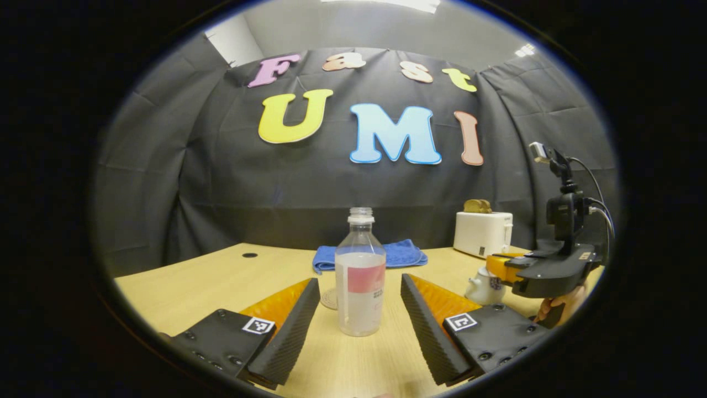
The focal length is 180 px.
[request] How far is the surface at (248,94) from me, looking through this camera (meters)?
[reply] 0.672 m
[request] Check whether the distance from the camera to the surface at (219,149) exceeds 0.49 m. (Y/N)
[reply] Y
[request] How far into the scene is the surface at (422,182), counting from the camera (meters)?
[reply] 0.659 m
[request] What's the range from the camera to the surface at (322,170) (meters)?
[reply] 0.649 m
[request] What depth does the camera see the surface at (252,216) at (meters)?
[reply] 0.647 m
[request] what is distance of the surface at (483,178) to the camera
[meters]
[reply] 0.684 m
